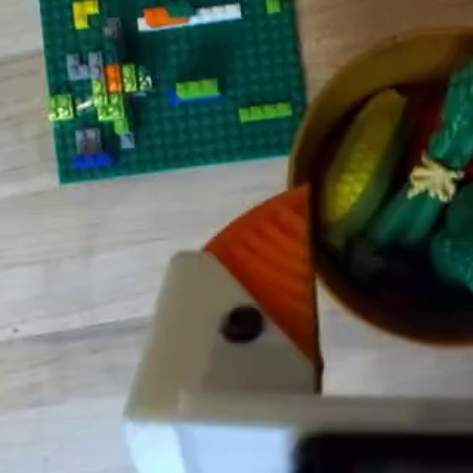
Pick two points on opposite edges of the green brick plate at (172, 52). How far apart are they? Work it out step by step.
True span ≈ 17.2 cm
Edge pixels: (44, 63), (299, 39)
Apparent span = sqrt((299 - 44)^2 + (63 - 39)^2) = 256 px
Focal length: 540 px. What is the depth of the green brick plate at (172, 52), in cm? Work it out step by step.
Depth = focal length * true span / apparent span = 540 * 17.2 / 256 = 36.3 cm
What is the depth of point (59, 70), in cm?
36.0
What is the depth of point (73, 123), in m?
0.36
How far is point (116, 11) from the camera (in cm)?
36.0
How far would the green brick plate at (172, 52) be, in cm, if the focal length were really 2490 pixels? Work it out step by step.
Depth = focal length * true span / apparent span = 2490 * 17.2 / 256 = 167.3 cm
